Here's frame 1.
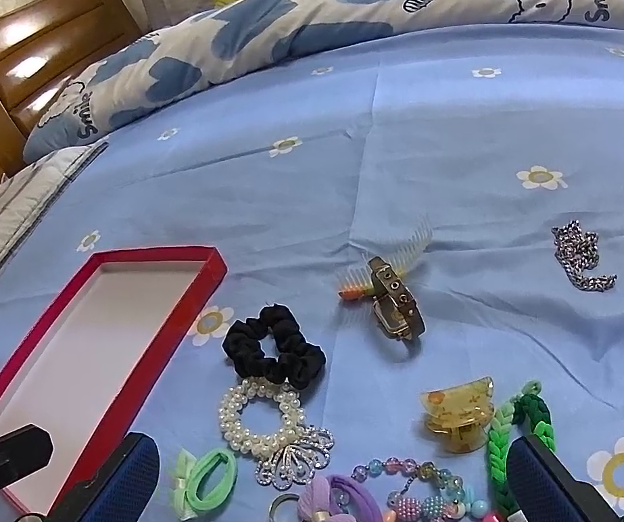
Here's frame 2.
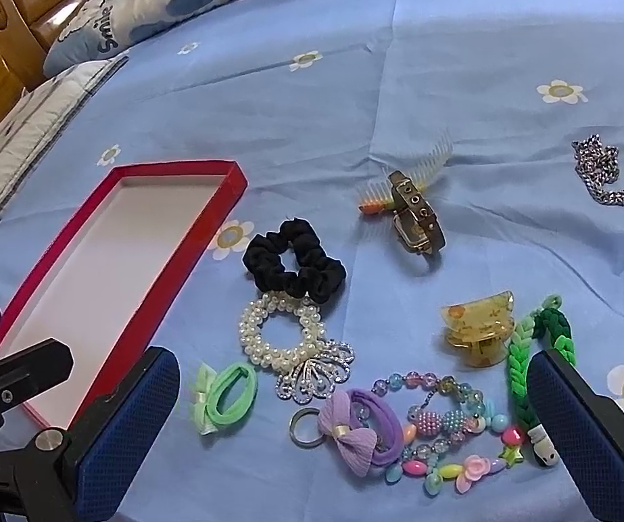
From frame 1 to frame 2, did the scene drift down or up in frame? up
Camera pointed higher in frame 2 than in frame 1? no
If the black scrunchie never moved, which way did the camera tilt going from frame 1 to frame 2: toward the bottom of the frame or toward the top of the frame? toward the bottom of the frame
